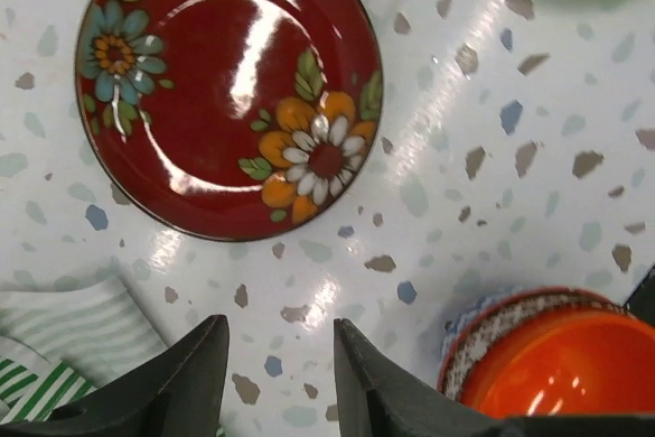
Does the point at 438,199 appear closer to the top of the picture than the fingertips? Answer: Yes.
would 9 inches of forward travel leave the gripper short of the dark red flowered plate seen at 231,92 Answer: No.
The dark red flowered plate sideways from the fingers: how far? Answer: Something like 1.2 inches to the left.
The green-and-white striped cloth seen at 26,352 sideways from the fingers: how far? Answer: Approximately 6.7 inches to the left.
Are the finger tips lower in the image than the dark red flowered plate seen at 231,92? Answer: Yes.
